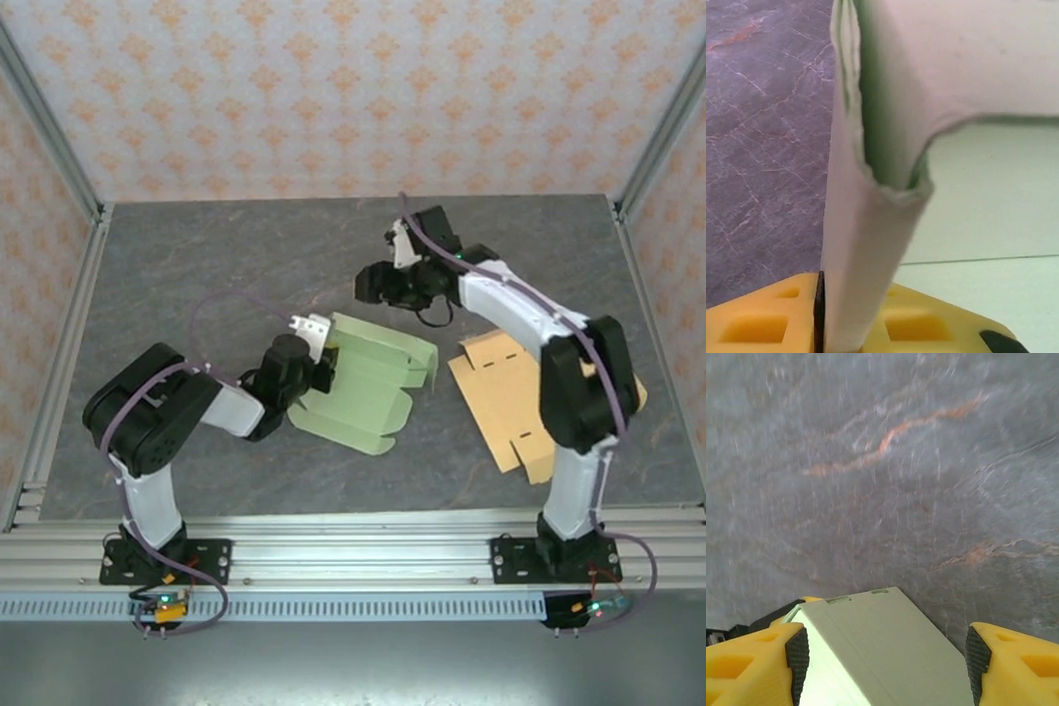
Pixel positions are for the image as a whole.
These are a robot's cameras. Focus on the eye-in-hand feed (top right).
Is the gripper more to the left than the box located at column 985, row 50 is?
=> Yes
Up or down from the gripper's aim in the wrist cam: how far to the box located at column 985, row 50? Reply in plain English.
=> 6.2 cm up in the wrist view.
